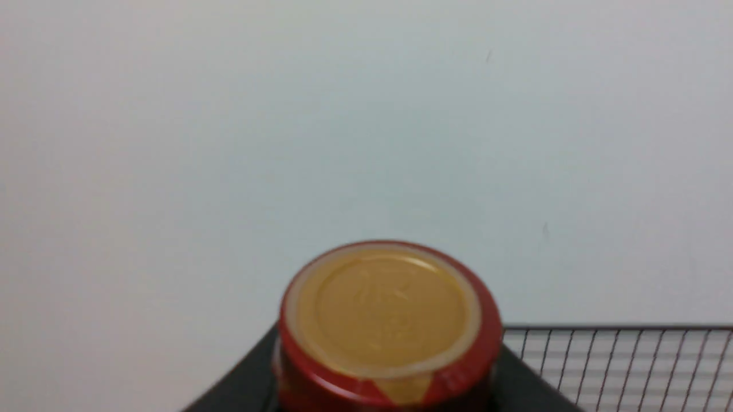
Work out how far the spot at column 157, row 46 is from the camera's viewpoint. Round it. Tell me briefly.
That's 0.33 m.
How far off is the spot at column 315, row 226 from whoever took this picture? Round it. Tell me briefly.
I'd say 0.40 m.
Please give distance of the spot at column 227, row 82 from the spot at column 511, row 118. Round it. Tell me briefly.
Around 0.20 m.
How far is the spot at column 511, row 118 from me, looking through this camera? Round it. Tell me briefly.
It's 0.36 m away.
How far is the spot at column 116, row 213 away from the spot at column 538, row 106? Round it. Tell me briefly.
The distance is about 0.32 m.
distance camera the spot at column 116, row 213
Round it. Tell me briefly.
The spot at column 116, row 213 sits about 0.39 m away.
